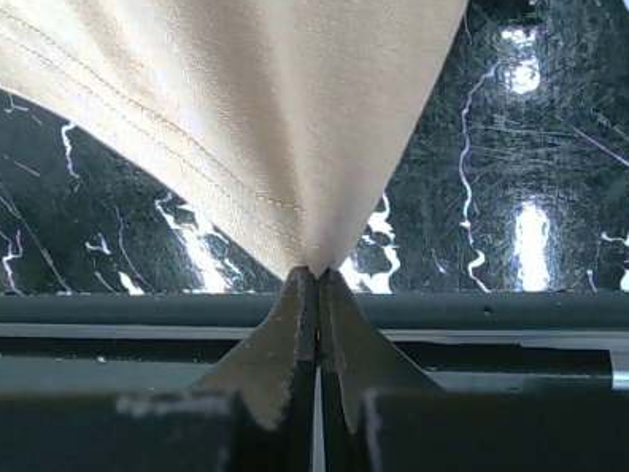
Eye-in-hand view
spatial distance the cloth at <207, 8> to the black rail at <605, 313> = 0.18 m
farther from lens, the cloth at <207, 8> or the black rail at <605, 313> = The black rail
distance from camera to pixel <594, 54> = 0.16 m
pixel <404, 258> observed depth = 0.22 m
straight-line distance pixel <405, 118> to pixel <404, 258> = 0.06 m
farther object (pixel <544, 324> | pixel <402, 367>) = Pixel <544, 324>
